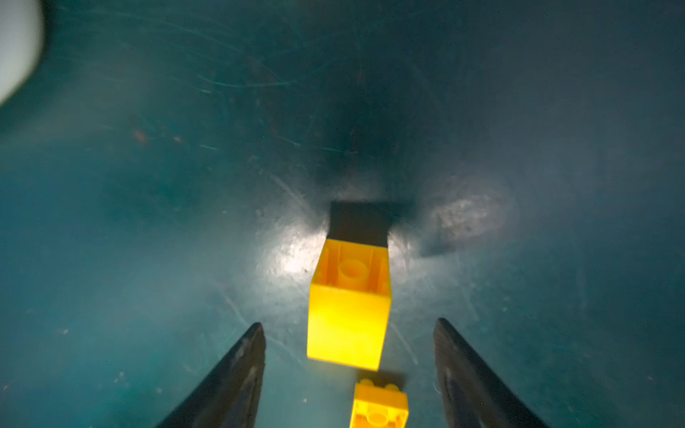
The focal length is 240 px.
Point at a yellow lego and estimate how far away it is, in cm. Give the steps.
Pixel: (350, 297)
Endpoints: (309, 297), (389, 310)
Apparent span = sqrt((389 - 309)^2 + (310 - 297)^2) = 81 px
Real span ≈ 3.2 cm
Depth = focal length * real span / apparent span = 240 * 3.2 / 81 = 9.5 cm
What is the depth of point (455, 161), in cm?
10.0
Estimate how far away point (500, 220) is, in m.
0.11
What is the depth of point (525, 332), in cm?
12.5
